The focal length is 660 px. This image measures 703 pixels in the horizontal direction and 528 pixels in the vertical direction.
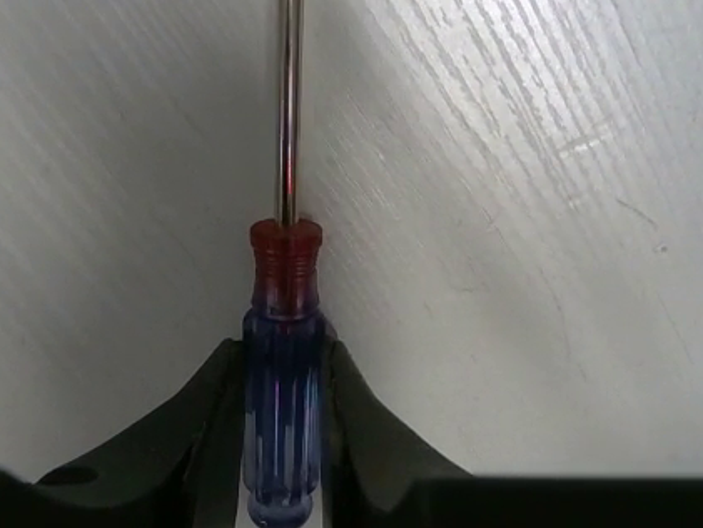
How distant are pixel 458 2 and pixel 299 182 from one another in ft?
0.149

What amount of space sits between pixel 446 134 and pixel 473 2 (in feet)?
0.081

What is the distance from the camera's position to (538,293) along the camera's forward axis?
14.5 cm

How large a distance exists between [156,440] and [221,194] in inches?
2.42

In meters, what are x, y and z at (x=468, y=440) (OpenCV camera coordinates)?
(0.028, 0.042, 0.157)

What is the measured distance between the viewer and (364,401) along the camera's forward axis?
0.106m

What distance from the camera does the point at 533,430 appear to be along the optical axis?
0.157 m

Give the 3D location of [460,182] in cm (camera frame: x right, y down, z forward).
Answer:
(2.2, -1.6, 13.6)

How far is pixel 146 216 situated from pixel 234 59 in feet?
0.122

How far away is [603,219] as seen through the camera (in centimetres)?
13.9

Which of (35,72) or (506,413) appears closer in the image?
(35,72)

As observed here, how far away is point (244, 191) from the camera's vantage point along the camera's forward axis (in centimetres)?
13.5

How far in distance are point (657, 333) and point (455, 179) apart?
0.193 feet

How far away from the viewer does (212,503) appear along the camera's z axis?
79 millimetres

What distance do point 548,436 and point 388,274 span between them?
0.188 feet

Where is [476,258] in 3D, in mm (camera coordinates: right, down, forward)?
(27, -1, 141)

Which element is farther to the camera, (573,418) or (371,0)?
(573,418)

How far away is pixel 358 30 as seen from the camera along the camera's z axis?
4.92 inches

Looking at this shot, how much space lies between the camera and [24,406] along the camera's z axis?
15.1 centimetres

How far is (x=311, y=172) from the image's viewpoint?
0.439 feet

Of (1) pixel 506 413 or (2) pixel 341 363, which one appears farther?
(1) pixel 506 413
